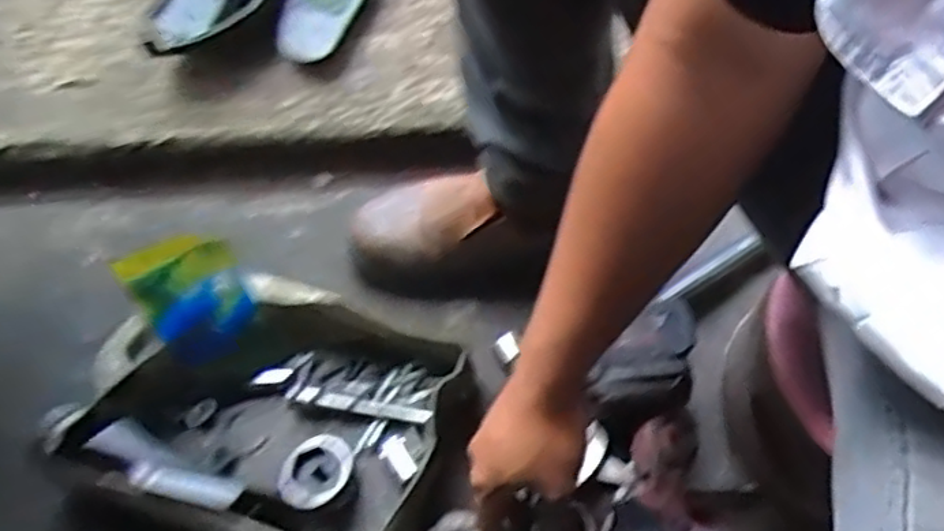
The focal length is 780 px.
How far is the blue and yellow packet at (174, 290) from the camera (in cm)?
65.2
